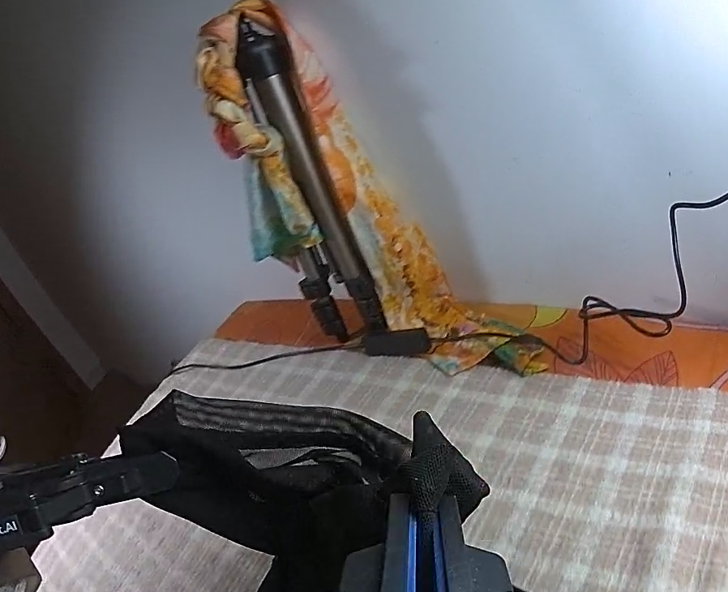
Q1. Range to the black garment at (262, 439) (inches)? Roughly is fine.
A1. That's 8in.

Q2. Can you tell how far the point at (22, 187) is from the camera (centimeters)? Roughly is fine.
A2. Roughly 100cm from the viewpoint.

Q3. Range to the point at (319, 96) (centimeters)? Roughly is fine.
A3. 38cm.

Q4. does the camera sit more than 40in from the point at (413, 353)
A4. no

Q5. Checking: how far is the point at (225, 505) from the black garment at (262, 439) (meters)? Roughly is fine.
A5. ~0.04m

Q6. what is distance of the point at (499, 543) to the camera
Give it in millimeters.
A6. I'd say 261mm.

